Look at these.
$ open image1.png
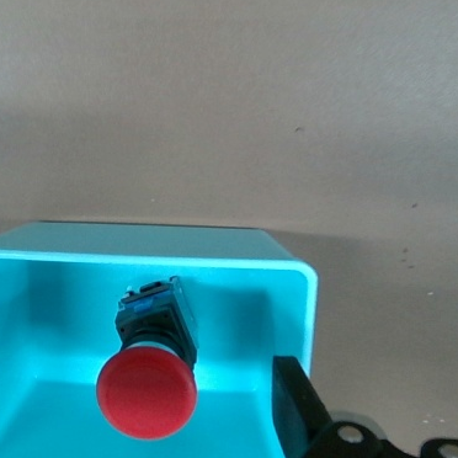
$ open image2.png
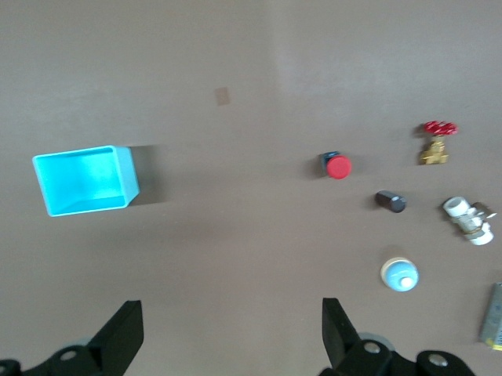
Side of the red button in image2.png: right.
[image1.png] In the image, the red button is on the left.
